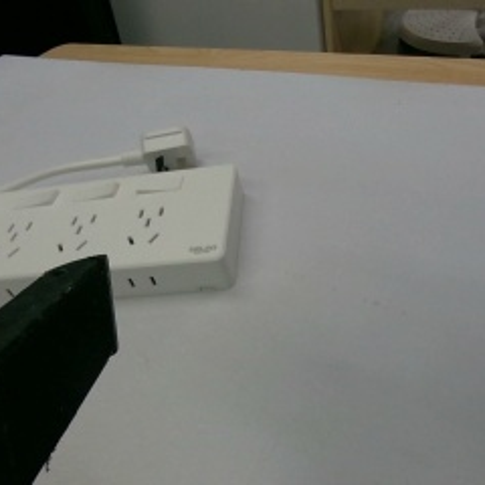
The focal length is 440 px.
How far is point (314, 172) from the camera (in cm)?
30.8
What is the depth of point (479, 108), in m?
0.334
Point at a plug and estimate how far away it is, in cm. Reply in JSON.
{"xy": [168, 144], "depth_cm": 30.6}
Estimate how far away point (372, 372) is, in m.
0.196
